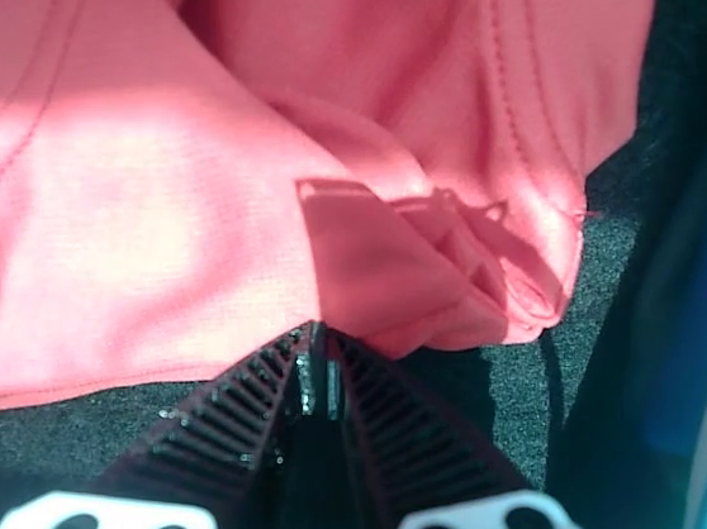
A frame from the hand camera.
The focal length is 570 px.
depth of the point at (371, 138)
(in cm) Looking through the camera, the point at (371, 138) is about 12.2 cm away.
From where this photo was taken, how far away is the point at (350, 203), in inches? Relative to the camera, the point at (350, 203) sits at a depth of 4.9 in.
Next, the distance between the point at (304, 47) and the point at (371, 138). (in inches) The 3D distance between the point at (304, 47) and the point at (371, 138) comes to 0.9 in.
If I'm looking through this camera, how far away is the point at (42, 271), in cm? In camera coordinates, the point at (42, 271) has a depth of 12.8 cm.
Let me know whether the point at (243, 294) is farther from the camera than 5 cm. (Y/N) Y
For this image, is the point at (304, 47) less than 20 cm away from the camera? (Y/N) Y
